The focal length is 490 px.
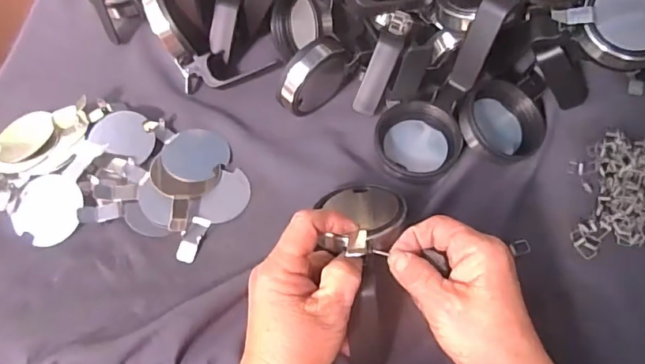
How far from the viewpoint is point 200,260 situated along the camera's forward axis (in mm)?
383

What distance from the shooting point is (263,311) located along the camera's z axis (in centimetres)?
29.8

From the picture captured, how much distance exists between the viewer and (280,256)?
1.004 ft

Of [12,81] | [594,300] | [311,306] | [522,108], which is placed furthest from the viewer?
[12,81]

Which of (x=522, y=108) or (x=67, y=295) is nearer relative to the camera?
(x=67, y=295)

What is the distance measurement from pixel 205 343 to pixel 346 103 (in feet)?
0.76

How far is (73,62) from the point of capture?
1.580 ft

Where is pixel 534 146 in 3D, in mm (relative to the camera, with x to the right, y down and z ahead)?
(181, -30, 421)

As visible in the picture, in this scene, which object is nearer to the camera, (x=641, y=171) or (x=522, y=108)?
(x=641, y=171)

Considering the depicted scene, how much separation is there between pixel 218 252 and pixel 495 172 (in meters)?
0.23

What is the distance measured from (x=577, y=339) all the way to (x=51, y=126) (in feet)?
1.49

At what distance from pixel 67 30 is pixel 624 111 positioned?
0.54m

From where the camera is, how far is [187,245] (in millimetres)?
386

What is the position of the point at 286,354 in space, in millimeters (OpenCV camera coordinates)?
(-21, 99, 285)

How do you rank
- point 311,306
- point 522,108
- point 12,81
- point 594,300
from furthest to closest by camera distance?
point 12,81, point 522,108, point 594,300, point 311,306

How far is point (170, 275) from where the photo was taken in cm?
37.3

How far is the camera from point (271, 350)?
288 mm

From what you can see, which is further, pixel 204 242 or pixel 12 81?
pixel 12 81

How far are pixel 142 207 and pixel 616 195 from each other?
0.38 m

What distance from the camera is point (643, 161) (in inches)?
15.16

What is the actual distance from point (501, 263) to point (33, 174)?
0.37 meters

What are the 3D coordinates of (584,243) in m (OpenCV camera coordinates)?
(0.203, 0.047, 0.382)

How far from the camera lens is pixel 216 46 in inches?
18.10
